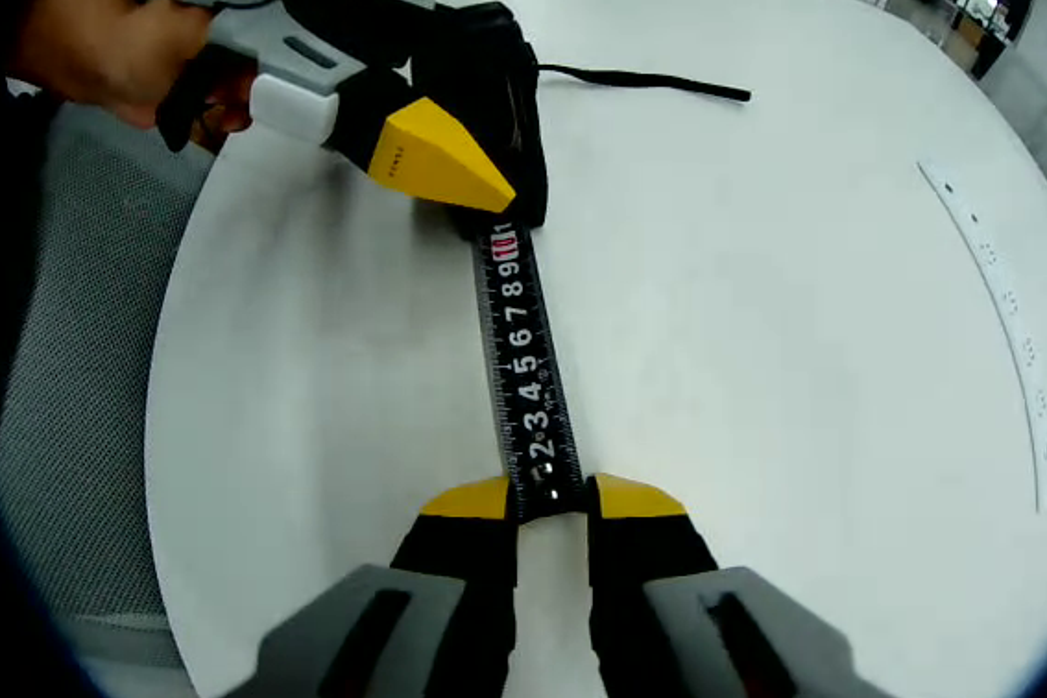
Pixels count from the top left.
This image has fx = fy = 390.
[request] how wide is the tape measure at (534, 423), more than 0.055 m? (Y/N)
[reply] N
